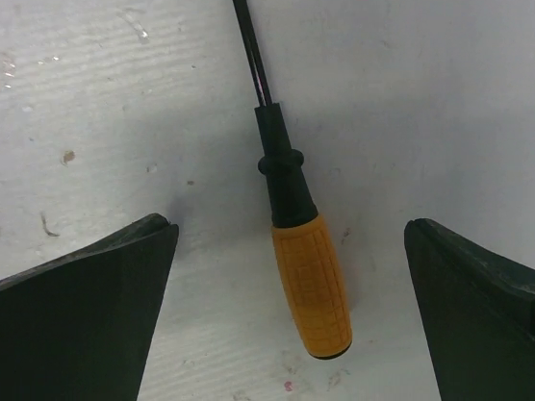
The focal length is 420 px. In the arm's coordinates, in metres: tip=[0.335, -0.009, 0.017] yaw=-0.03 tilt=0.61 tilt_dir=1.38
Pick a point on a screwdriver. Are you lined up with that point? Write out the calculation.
Screwdriver: at (303, 246)
Spot straight below the gripper: (287, 220)
Error right in the picture ≈ 0.005 m
Error up in the picture ≈ -0.006 m
Picture right, in the arm's axes = (cos(yaw), sin(yaw)) = (cos(-0.03), sin(-0.03)) = (1.000, -0.030)
Picture up, in the arm's axes = (-sin(yaw), cos(yaw)) = (0.030, 1.000)
Move = error right × picture right + error up × picture up = 0.005 × (1.000, -0.030) + (-0.006) × (0.030, 1.000) = (0.005, -0.006) m
New position = tip + move = (0.335, -0.009) + (0.005, -0.006) = (0.340, -0.015) m
Length of the move = √(0.005² + (-0.006)²) = 0.008 m
Lined up (within 0.02 m)? 0.008 < 0.02, so yes
